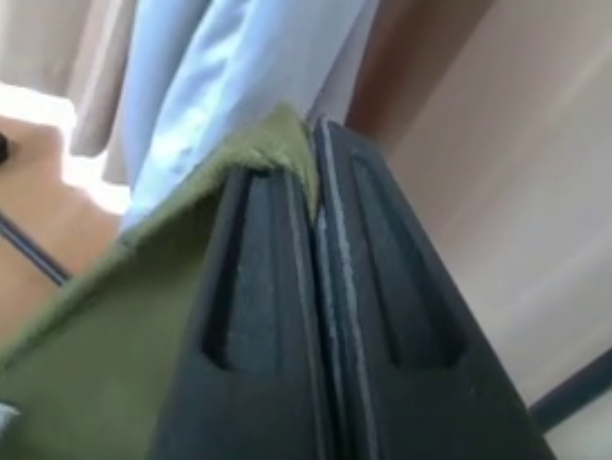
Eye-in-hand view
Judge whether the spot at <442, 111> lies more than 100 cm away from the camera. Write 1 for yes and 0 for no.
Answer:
0
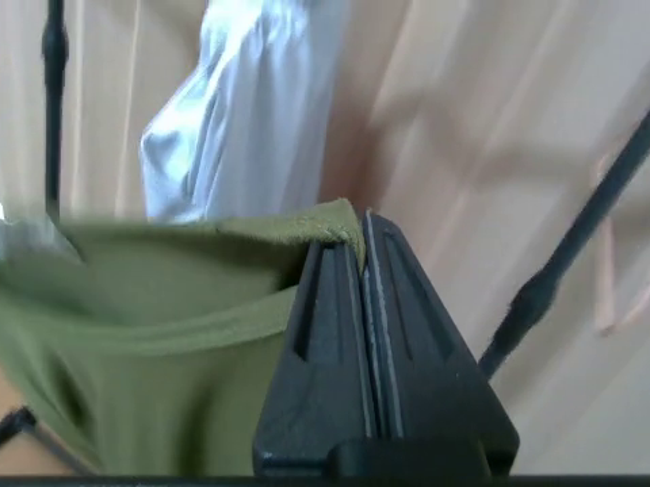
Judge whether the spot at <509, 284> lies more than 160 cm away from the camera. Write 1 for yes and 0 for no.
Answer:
0
